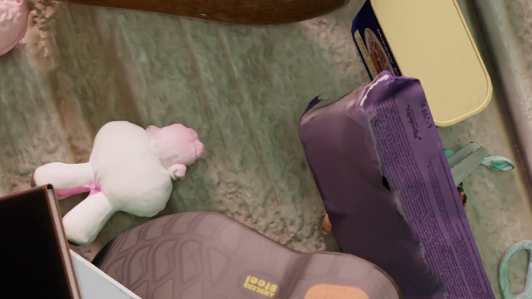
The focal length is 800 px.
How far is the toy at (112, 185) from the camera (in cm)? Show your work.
Edge pixels: (63, 225), (201, 141)
Actual size ≈ 11.7 cm
Apparent size = √((201 - 63)² + (225 - 141)²) = 162 px
Distance = focal length × actual size / apparent size = 800 × 11.7 / 162 = 57.8 cm
